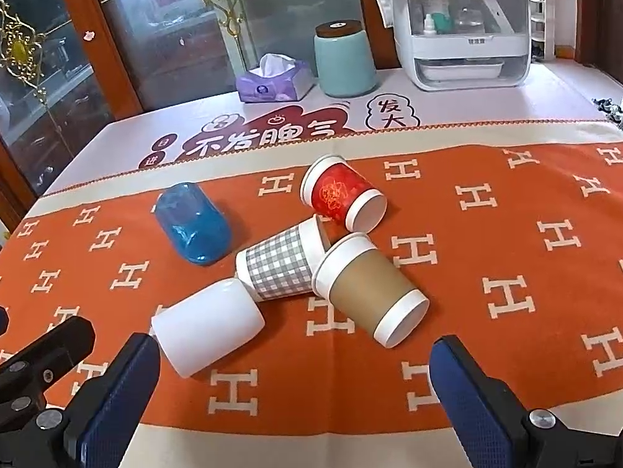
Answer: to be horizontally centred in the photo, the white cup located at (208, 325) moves right.
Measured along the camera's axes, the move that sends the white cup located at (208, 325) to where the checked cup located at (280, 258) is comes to 63 millimeters to the right, 58 millimeters up and 23 millimeters forward.
